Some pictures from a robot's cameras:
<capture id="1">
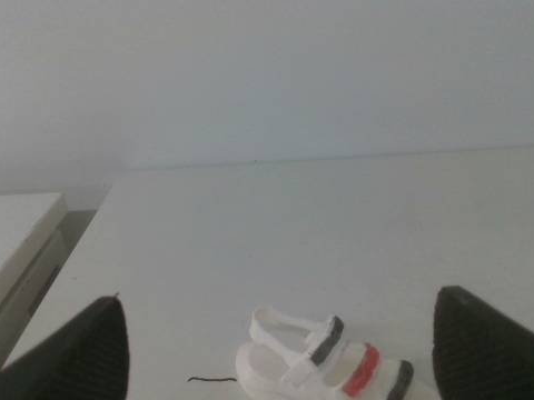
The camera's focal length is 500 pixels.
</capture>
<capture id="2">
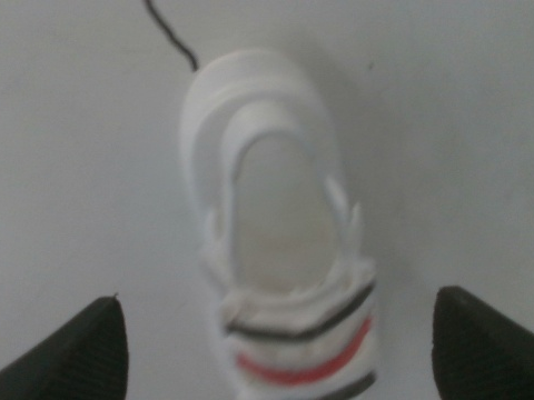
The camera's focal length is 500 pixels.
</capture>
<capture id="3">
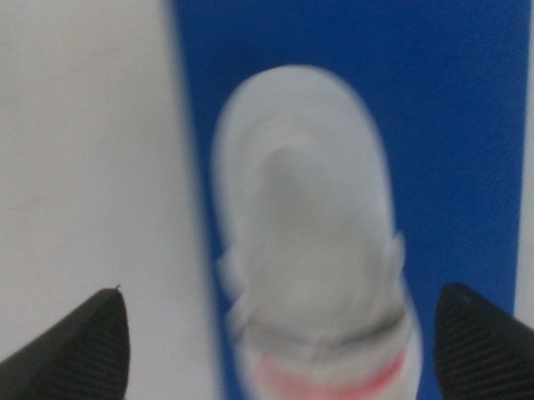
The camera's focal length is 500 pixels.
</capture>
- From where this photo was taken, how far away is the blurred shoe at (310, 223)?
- 16 cm
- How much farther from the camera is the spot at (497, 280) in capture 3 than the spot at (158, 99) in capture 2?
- 3 cm
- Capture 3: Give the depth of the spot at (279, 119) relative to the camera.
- 15 cm
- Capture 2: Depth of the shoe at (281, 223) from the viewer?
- 15 cm
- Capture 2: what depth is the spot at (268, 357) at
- 15 cm
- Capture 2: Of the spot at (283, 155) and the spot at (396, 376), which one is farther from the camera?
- the spot at (396, 376)
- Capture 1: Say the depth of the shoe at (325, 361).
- 29 cm
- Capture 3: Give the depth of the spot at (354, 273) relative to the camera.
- 16 cm
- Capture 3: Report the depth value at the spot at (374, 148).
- 16 cm
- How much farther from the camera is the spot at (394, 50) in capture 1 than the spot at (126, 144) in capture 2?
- 42 cm
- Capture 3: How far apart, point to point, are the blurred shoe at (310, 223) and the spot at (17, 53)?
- 10 cm
